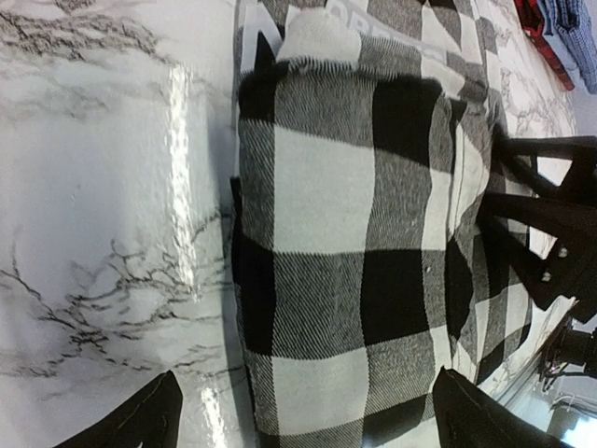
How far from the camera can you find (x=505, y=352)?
0.187 meters

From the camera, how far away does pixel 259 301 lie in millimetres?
105

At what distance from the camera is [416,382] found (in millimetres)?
135

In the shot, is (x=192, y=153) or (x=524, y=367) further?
(x=524, y=367)

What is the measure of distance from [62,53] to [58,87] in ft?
0.048

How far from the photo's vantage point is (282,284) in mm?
102

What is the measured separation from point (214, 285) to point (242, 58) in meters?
0.097

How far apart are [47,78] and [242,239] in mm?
100

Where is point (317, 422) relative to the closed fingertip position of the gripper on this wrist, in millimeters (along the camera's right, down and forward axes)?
(4, 27, 21)

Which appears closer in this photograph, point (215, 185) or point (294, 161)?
point (294, 161)

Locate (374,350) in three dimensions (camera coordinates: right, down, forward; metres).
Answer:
(0.029, 0.049, 0.121)

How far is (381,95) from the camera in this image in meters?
0.110

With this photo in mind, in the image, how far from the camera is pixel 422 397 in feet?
0.458

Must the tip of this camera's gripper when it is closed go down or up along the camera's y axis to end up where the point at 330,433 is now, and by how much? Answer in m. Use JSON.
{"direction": "down", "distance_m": 0.036}

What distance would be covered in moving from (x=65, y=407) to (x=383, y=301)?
0.459 feet

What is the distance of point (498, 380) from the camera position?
27.2 cm

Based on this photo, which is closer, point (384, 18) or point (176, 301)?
point (176, 301)

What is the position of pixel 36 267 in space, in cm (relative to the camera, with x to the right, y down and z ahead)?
(-9.7, 1.3, 8.5)

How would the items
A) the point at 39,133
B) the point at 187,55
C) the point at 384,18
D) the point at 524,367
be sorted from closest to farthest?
the point at 39,133
the point at 187,55
the point at 384,18
the point at 524,367

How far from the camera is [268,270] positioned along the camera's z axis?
0.101 meters

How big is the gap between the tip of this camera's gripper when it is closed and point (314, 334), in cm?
2.2

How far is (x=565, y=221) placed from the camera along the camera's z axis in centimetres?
11.9

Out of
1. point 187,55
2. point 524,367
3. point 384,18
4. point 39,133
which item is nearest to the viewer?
point 39,133

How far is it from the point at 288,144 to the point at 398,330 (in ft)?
0.295

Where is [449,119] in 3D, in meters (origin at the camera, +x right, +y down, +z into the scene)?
(0.069, -0.053, 0.133)

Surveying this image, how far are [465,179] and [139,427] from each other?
6.50 inches

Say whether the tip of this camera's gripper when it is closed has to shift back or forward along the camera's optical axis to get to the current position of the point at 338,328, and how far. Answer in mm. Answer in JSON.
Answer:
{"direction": "forward", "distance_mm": 18}
